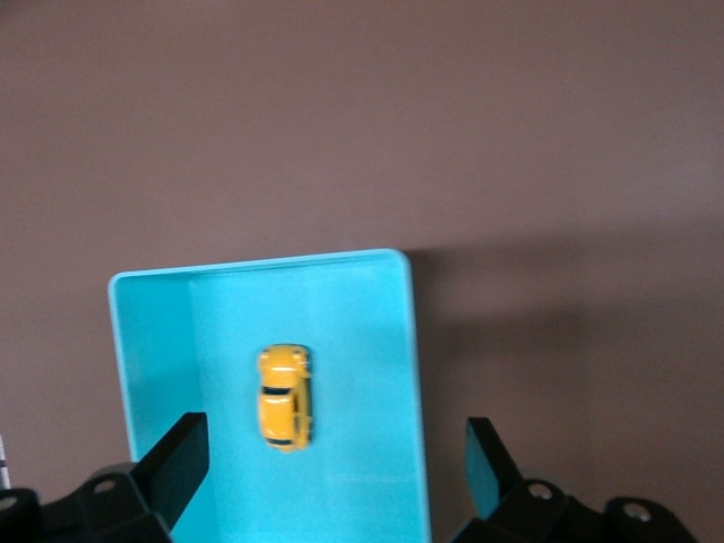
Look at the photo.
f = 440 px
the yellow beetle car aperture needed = 50mm
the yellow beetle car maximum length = 104mm
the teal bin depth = 457mm
